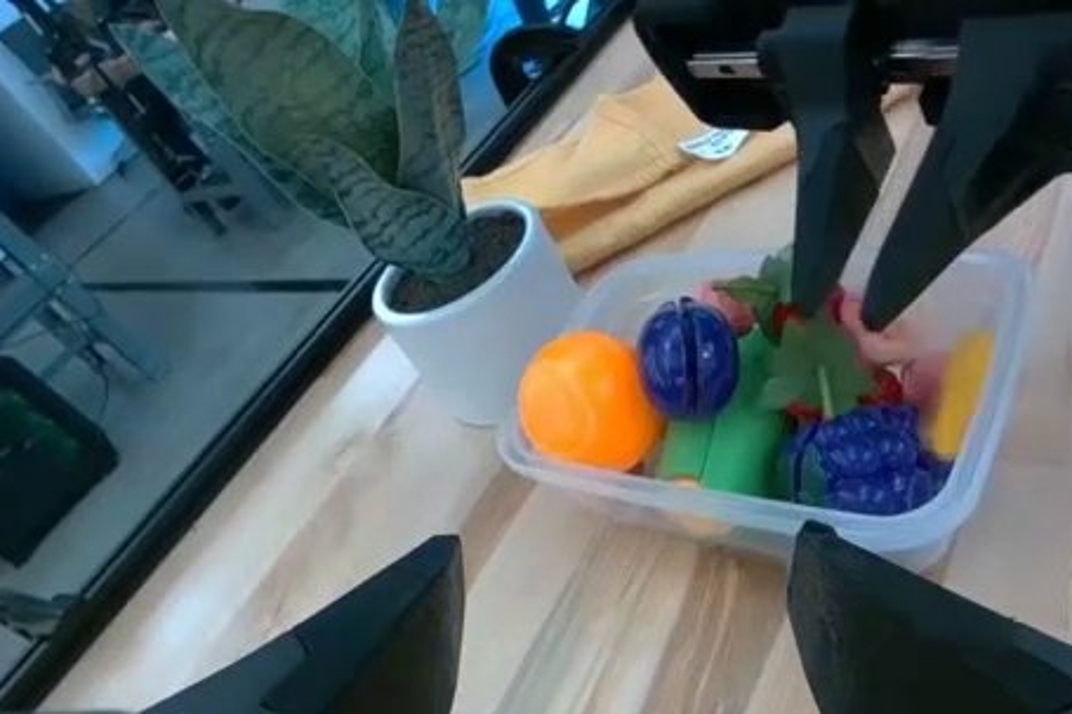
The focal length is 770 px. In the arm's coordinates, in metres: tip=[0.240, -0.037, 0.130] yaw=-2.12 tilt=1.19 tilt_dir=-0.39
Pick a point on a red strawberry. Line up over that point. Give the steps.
Red strawberry: at (884, 387)
Where the gripper would land: below the picture
Offset right in the picture ≈ 0.067 m
Offset up in the picture ≈ 0.135 m
Picture right, in the arm's axes = (cos(yaw), sin(yaw)) = (cos(-2.12), sin(-2.12)) = (-0.522, -0.853)
Picture up, in the arm's axes = (-sin(yaw), cos(yaw)) = (0.853, -0.522)
Move = offset right × picture right + offset up × picture up = 0.067 × (-0.522, -0.853) + 0.135 × (0.853, -0.522) = (0.080, -0.128) m
Goal = tip + move = (0.240, -0.037) + (0.080, -0.128) = (0.320, -0.165) m
Length of the move = √(0.080² + (-0.128)²) = 0.151 m
Already lined up (within 0.02 m)? 0.151 ≥ 0.02, so no
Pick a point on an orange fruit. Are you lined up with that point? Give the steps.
Orange fruit: at (592, 401)
Where the gripper would land: below the picture
Offset right in the picture ≈ -0.030 m
Offset up in the picture ≈ 0.137 m
Picture right, in the arm's axes = (cos(yaw), sin(yaw)) = (cos(-2.12), sin(-2.12)) = (-0.522, -0.853)
Picture up, in the arm's axes = (-sin(yaw), cos(yaw)) = (0.853, -0.522)
Move = offset right × picture right + offset up × picture up = -0.030 × (-0.522, -0.853) + 0.137 × (0.853, -0.522) = (0.133, -0.046) m
Goal = tip + move = (0.240, -0.037) + (0.133, -0.046) = (0.373, -0.083) m
Length of the move = √(0.133² + (-0.046)²) = 0.141 m
Lined up (within 0.02 m)? 0.141 ≥ 0.02, so no
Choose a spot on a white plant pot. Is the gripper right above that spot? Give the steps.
White plant pot: at (486, 307)
Where the gripper would land: below the picture
Offset right in the picture ≈ -0.078 m
Offset up in the picture ≈ 0.225 m
Picture right, in the arm's axes = (cos(yaw), sin(yaw)) = (cos(-2.12), sin(-2.12)) = (-0.522, -0.853)
Picture up, in the arm's axes = (-sin(yaw), cos(yaw)) = (0.853, -0.522)
Move = offset right × picture right + offset up × picture up = -0.078 × (-0.522, -0.853) + 0.225 × (0.853, -0.522) = (0.233, -0.051) m
Goal = tip + move = (0.240, -0.037) + (0.233, -0.051) = (0.473, -0.088) m
Length of the move = √(0.233² + (-0.051)²) = 0.239 m
Lined up (within 0.02 m)? 0.239 ≥ 0.02, so no
